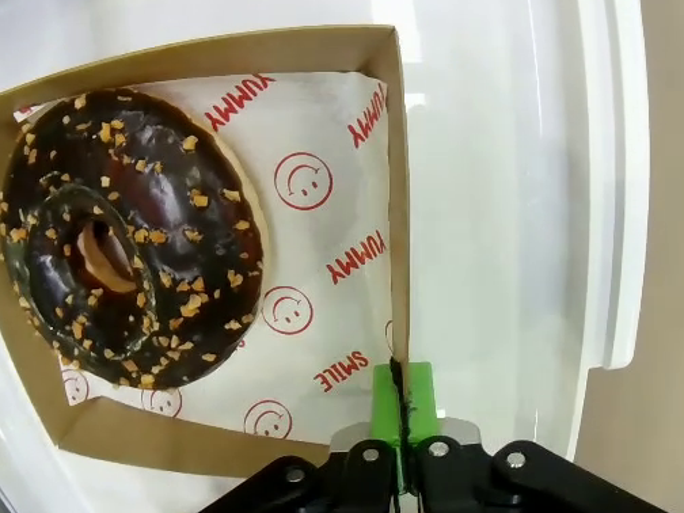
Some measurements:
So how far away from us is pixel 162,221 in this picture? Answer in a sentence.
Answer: Pixel 162,221 lies at roughly 12.0 cm from the camera.
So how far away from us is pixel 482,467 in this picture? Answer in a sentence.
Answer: Pixel 482,467 lies at roughly 10.3 cm from the camera.
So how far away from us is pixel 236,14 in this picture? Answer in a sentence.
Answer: Pixel 236,14 lies at roughly 12.7 cm from the camera.
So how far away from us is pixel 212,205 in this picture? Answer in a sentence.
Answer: Pixel 212,205 lies at roughly 12.3 cm from the camera.
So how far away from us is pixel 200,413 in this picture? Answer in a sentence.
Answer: Pixel 200,413 lies at roughly 18.1 cm from the camera.
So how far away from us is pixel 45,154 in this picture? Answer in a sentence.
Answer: Pixel 45,154 lies at roughly 12.6 cm from the camera.
